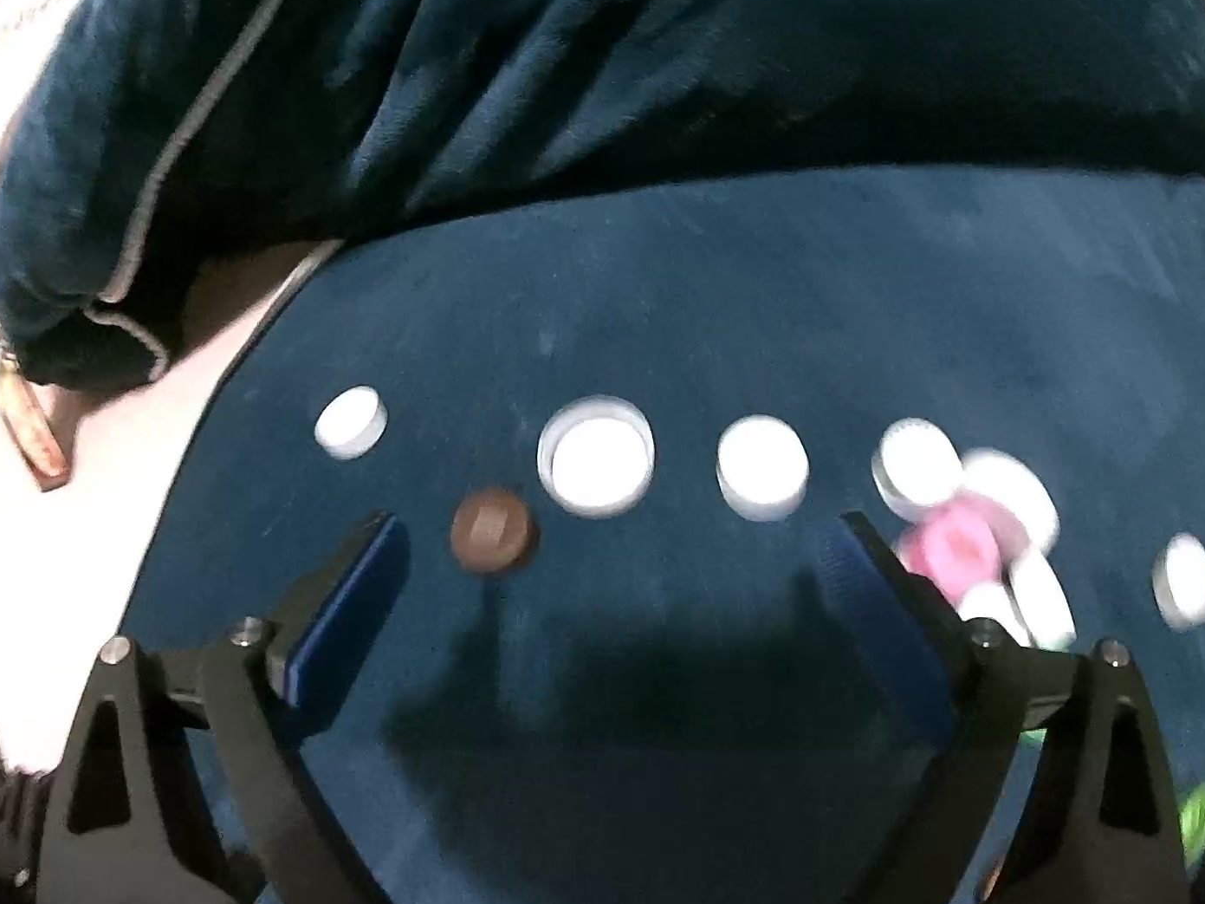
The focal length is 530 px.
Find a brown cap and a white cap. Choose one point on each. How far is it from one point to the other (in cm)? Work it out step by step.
Brown cap: pixel (494, 528), depth: about 17.1 cm
White cap: pixel (762, 468), depth: about 16.9 cm
Offset across the image: about 9.2 cm
Depth offset = 17.1 - 16.9 = 0.2 cm
Distance = sqrt(offset across the image^2 + depth offset^2) = sqrt(9.2^2 + 0.2^2) = 9.2 cm
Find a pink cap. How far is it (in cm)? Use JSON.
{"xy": [953, 548], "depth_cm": 12.9}
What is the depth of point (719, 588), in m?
0.157
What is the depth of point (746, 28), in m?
0.227
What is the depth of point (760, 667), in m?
0.138
